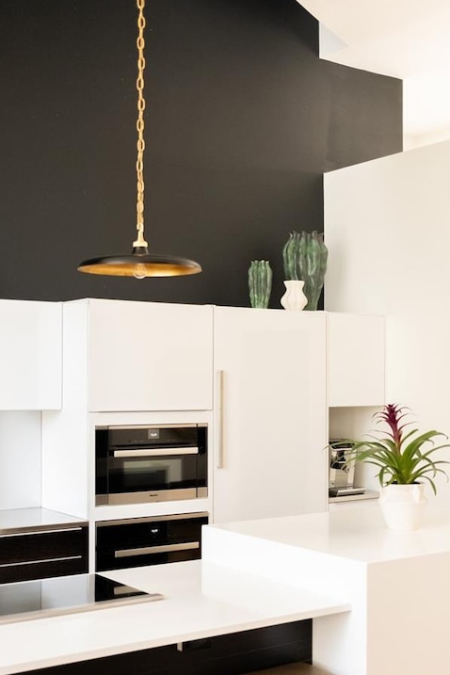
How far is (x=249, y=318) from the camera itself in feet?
16.2

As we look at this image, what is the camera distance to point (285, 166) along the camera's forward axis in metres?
5.78

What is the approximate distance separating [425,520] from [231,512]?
1472 mm

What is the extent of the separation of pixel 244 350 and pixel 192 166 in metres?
1.20

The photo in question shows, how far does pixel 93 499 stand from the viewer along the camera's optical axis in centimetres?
436

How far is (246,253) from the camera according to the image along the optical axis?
559 cm

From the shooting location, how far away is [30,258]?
4.76 m

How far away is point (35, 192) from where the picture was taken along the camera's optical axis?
4.81 metres

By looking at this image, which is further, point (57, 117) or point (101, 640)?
point (57, 117)

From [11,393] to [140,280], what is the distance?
110 centimetres

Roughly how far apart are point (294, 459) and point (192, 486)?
0.65m

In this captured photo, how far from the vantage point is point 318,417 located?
5.19 meters

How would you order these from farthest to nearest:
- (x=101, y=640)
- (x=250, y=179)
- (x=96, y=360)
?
(x=250, y=179) → (x=96, y=360) → (x=101, y=640)

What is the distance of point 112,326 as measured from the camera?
4434 mm

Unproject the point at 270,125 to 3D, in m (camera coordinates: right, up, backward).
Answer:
(0.28, 1.30, -5.73)

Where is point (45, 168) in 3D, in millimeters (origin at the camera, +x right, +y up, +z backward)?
(-924, 868, -4852)

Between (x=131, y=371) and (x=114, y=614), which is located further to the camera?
(x=131, y=371)

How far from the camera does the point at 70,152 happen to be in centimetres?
494

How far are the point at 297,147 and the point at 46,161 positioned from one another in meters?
1.71

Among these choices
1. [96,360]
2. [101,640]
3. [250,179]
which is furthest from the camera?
[250,179]

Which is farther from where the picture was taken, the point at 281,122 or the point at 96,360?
the point at 281,122

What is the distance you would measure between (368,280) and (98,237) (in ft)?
5.46

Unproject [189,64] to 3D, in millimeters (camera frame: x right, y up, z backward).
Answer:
(-202, 1569, -5408)
